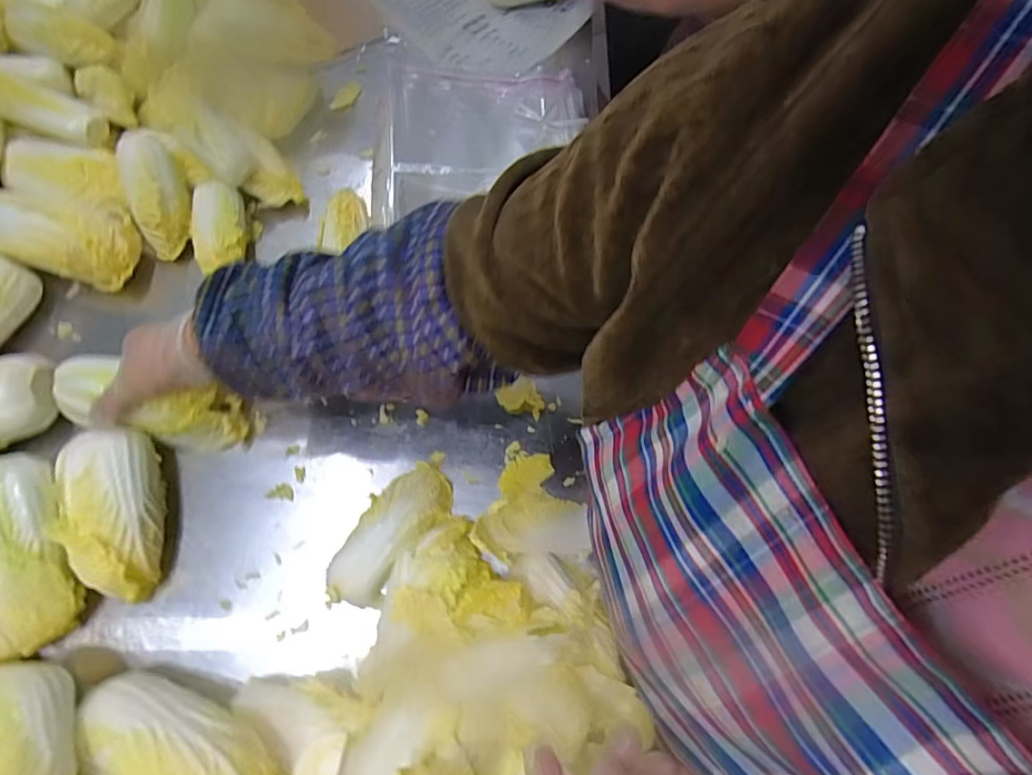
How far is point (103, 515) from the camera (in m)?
0.421
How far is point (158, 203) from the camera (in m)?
0.522
